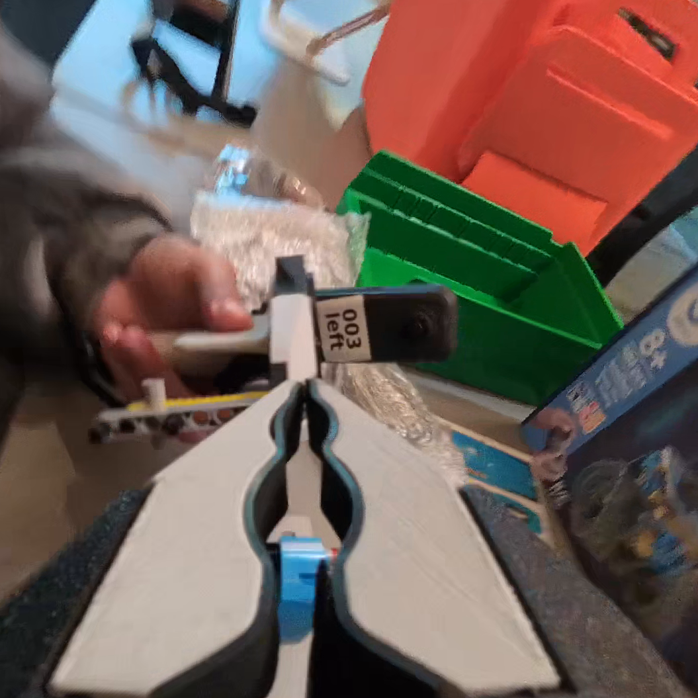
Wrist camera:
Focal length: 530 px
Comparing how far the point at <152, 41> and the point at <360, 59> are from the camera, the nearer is the point at <152, 41>.
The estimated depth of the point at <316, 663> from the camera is 280 mm.
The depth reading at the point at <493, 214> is 663 mm.
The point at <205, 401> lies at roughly 185 mm from the camera.
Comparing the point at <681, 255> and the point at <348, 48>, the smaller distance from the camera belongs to the point at <348, 48>.
